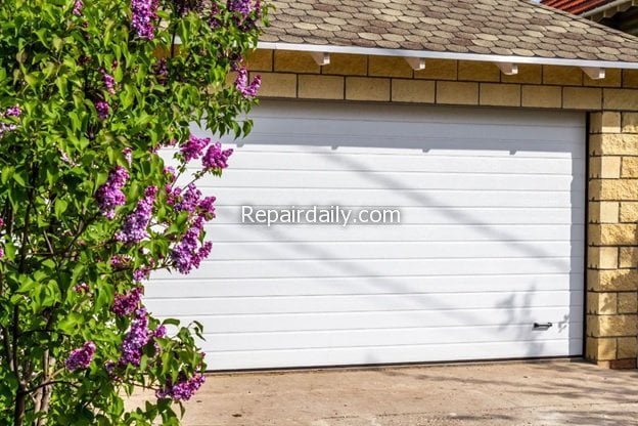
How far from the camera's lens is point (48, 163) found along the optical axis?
11.3ft

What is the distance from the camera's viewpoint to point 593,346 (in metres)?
9.60

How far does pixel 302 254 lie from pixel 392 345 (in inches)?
47.5

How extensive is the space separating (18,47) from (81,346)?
1.56 metres

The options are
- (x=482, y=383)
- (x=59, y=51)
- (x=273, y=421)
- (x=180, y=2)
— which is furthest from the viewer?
(x=482, y=383)

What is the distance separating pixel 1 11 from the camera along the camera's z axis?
3.67 metres

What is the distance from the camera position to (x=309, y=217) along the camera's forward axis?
9.00m

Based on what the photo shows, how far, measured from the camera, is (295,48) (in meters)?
8.30

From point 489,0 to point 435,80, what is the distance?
1.87m

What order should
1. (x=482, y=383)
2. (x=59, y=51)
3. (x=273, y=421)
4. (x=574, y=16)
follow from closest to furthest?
(x=59, y=51) → (x=273, y=421) → (x=482, y=383) → (x=574, y=16)

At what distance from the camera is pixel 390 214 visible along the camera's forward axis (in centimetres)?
920

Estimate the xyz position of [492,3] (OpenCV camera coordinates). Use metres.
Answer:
(1.83, -2.20, 10.42)

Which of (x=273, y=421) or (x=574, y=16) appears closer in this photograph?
(x=273, y=421)

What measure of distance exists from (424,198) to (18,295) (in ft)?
20.2

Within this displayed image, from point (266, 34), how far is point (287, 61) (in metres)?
0.47

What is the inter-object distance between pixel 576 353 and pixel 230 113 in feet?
19.8

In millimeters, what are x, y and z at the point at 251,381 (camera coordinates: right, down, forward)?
(-585, 1448, 8508)

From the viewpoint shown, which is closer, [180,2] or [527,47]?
[180,2]

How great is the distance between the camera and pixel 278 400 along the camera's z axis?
778 centimetres

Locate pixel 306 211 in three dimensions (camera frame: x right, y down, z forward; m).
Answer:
(-0.12, -0.01, 8.99)

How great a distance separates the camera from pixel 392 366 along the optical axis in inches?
361

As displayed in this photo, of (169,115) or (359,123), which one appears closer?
(169,115)

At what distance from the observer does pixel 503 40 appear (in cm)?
927
